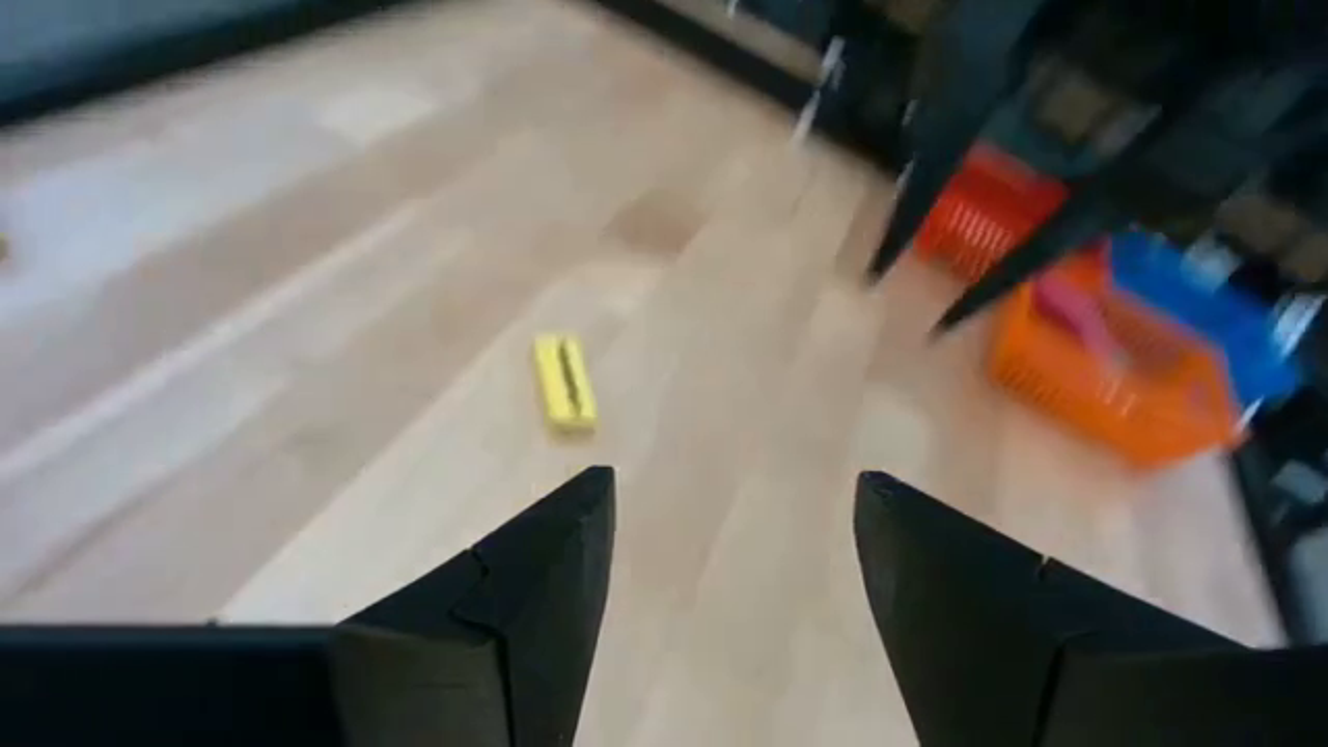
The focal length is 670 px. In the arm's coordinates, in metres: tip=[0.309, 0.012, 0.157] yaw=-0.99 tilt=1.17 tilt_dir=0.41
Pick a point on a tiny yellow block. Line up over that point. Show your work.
Tiny yellow block: at (561, 384)
Going straight down, the gripper lands: below the image
Error right in the image ≈ -0.008 m
Error up in the image ≈ 0.163 m
Image right, in the arm's axes = (cos(yaw), sin(yaw)) = (cos(-0.99), sin(-0.99)) = (0.549, -0.836)
Image up, in the arm's axes = (-sin(yaw), cos(yaw)) = (0.836, 0.549)
Move = error right × image right + error up × image up = -0.008 × (0.549, -0.836) + 0.163 × (0.836, 0.549) = (0.132, 0.096) m
Goal = tip + move = (0.309, 0.012) + (0.132, 0.096) = (0.441, 0.108) m
Length of the move = √(0.132² + 0.096²) = 0.163 m
Lined up already (within 0.02 m)? 0.163 ≥ 0.02, so no
